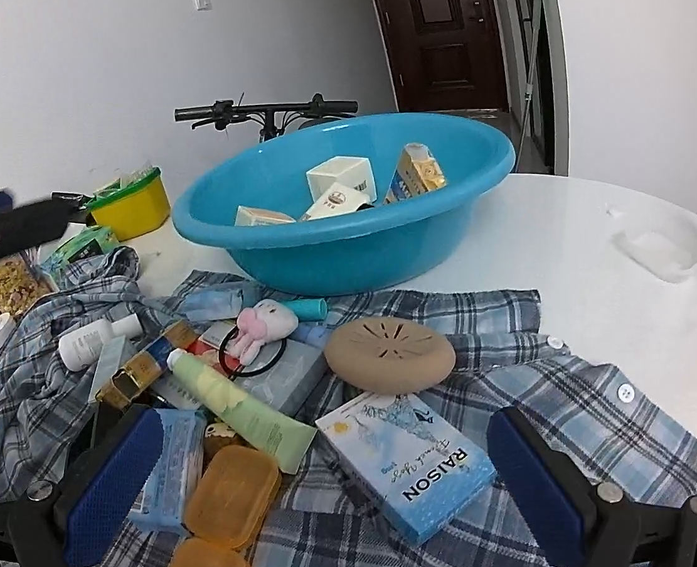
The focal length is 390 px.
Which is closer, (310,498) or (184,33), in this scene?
(310,498)

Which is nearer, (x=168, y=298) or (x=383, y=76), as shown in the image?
(x=168, y=298)

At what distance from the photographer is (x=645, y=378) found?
203 millimetres

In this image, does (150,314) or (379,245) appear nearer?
(379,245)

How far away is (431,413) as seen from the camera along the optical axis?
0.660ft

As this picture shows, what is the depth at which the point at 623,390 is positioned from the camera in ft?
0.637

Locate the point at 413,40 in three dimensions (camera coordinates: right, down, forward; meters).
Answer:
(0.717, -2.550, 3.444)

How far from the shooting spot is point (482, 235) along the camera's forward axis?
0.384 m

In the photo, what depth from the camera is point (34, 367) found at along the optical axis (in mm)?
297

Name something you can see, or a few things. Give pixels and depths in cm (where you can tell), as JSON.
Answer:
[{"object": "soft green tube", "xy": [243, 408], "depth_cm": 21.4}, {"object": "light-blue RAISON box", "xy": [409, 464], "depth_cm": 17.3}, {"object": "white desk", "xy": [594, 279], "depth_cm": 29.4}, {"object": "blue basin", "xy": [349, 248]}, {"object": "plaid shirt", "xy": [491, 557], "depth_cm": 14.3}]

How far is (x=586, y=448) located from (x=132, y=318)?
15.55 inches

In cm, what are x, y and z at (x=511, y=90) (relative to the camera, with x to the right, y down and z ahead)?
(163.0, -190.2, 322.1)

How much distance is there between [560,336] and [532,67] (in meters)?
1.558

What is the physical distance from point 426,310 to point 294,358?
113 millimetres

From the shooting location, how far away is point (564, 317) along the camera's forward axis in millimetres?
268

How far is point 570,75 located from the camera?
3.672 ft

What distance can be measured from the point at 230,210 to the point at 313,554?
0.386 meters

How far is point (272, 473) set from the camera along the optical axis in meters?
0.192
